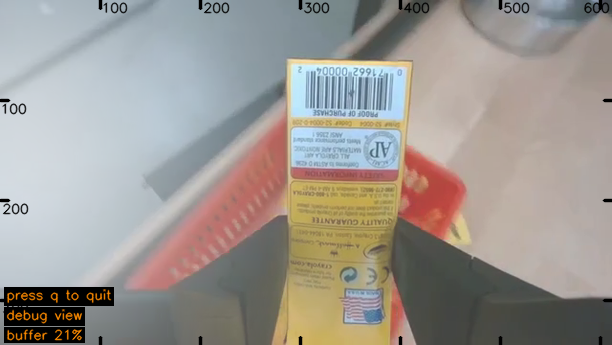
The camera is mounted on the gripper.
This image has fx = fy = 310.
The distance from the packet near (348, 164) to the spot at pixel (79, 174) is 46.5 inches.
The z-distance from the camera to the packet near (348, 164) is 3.6 inches.
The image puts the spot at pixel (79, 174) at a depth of 39.3 inches.
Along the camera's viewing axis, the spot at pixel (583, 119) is 11.3 inches out.
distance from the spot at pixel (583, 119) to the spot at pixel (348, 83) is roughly 12.6 inches
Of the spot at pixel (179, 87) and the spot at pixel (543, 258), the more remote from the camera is the spot at pixel (179, 87).
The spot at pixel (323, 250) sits 3.9 inches from the camera.
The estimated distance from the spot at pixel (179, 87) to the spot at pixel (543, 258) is 50.3 inches.
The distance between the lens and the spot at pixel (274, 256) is 3.2 inches.
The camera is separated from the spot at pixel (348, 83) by 3.4 inches.
